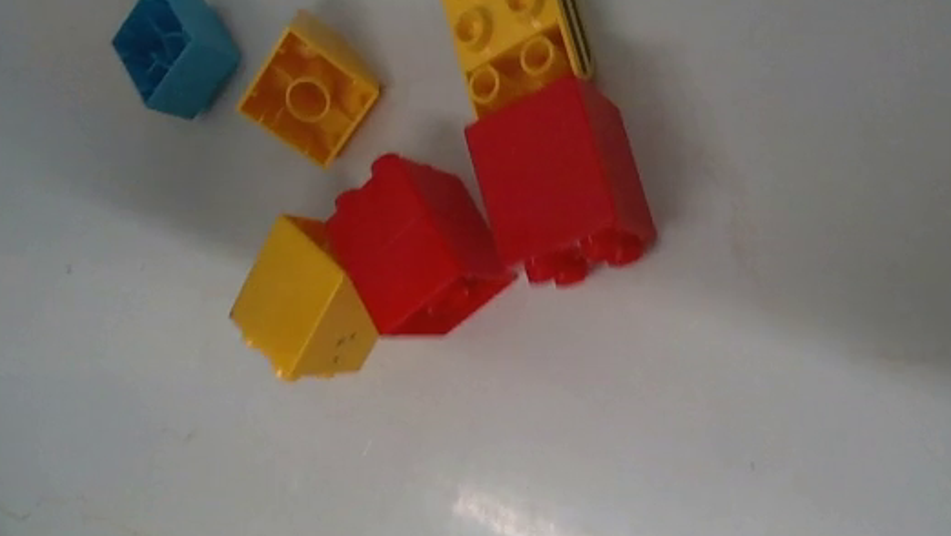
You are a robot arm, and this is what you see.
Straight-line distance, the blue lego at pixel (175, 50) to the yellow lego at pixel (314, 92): 7.1 cm.
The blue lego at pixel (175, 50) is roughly 4.0 cm across.
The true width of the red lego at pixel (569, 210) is 3.9 cm.
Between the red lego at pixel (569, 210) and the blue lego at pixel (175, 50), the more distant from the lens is the blue lego.
